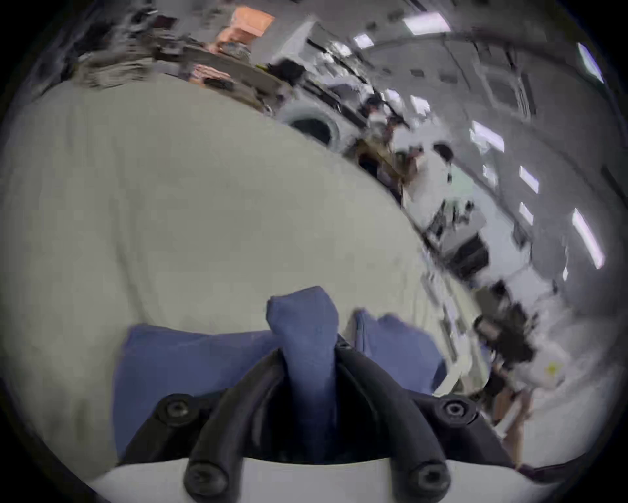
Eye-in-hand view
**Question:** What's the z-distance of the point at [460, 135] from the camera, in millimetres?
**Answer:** 4493 millimetres

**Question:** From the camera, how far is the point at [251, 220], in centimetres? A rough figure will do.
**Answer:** 25 centimetres

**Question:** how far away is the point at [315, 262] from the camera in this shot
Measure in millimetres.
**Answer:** 281 millimetres

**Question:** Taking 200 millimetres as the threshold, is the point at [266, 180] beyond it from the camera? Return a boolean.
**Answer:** true

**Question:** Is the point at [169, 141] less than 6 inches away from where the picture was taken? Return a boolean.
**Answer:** false

